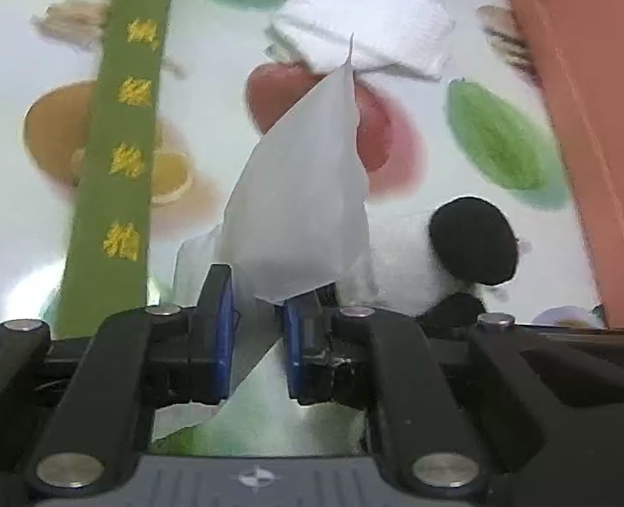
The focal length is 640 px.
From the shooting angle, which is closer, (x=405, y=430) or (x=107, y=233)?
(x=405, y=430)

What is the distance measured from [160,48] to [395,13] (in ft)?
0.56

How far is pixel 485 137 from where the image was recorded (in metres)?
0.39

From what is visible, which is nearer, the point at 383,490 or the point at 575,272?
the point at 383,490

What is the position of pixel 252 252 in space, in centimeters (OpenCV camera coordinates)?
(-1.3, 0.0, 13.5)

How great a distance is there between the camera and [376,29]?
0.38 meters

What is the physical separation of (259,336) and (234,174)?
0.555ft

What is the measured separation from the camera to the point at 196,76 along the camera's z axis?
32.5 centimetres

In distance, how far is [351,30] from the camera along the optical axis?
0.37 metres

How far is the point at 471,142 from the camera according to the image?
0.38 meters

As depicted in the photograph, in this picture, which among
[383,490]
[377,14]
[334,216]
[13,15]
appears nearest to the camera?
[383,490]

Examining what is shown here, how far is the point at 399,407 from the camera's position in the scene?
0.257ft

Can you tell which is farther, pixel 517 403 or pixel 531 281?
pixel 531 281

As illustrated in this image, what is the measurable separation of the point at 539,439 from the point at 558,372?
0.072 ft

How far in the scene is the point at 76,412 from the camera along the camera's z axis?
74 mm

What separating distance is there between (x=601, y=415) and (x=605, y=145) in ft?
1.12

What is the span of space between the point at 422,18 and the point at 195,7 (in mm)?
147

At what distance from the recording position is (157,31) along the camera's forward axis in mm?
289

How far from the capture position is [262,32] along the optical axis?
362 mm

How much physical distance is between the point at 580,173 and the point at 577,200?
18 mm

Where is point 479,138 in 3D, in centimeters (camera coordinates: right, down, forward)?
(10.6, -7.0, 38.6)

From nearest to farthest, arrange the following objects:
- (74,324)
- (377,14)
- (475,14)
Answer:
(74,324), (377,14), (475,14)

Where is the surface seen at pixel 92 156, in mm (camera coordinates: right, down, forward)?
(-90, -38, 249)
